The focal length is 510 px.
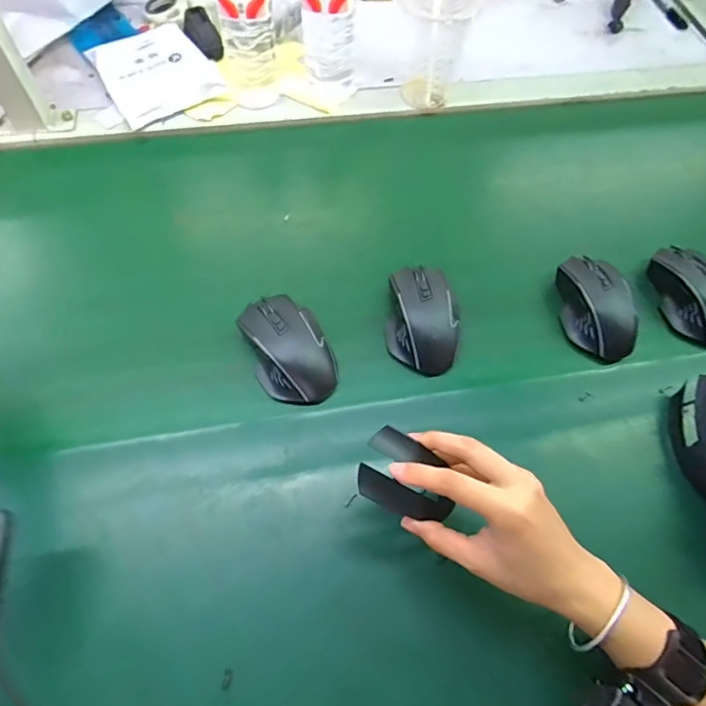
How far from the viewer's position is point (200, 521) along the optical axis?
419 mm

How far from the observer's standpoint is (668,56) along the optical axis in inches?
31.98

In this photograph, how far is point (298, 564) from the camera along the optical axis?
414mm

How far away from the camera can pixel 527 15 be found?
900 mm

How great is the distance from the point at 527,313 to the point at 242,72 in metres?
0.451

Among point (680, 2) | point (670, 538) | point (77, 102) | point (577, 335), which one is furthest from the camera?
point (680, 2)

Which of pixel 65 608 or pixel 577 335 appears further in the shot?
pixel 577 335

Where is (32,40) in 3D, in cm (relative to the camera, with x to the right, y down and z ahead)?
(-42.5, -41.5, 67.8)

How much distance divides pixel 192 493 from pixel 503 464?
0.256 metres

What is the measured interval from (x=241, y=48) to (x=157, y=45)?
0.149 meters

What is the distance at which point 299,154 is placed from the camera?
792 millimetres

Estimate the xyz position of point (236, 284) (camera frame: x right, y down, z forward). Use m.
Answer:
(-0.206, -0.121, 0.900)

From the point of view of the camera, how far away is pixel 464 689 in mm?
378

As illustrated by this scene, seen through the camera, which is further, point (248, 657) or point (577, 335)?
point (577, 335)

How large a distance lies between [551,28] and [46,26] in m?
0.786

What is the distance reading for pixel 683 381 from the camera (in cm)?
49.1

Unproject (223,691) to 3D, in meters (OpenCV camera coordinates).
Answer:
(-0.093, 0.243, 0.367)

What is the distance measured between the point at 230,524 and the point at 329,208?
58.2cm

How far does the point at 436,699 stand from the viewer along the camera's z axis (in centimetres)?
37.7

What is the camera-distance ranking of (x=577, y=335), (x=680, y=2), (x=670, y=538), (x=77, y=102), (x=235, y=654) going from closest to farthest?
(x=235, y=654), (x=670, y=538), (x=577, y=335), (x=77, y=102), (x=680, y=2)

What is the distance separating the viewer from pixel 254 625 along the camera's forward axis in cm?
39.2

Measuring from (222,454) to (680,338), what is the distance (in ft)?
1.570

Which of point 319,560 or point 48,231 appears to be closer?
point 319,560
